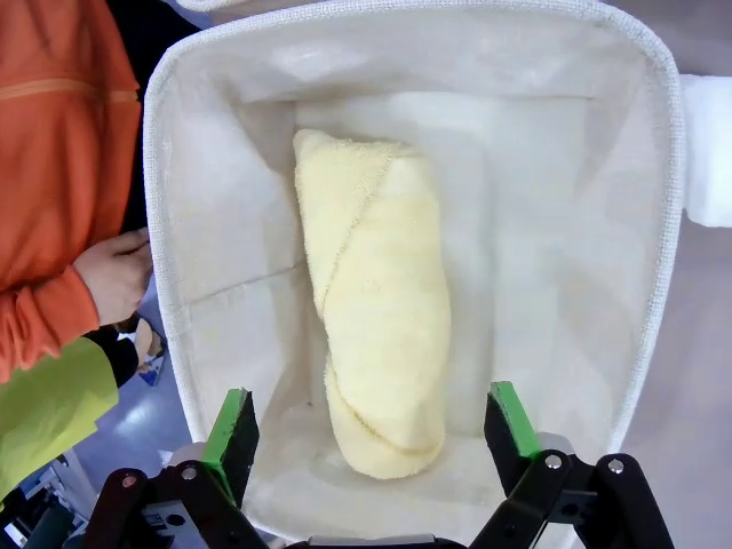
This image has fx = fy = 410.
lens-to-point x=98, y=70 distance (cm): 32.9
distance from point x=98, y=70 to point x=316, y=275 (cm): 33.9
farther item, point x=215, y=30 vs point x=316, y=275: point x=316, y=275
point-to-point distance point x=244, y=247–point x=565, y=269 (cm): 20.3
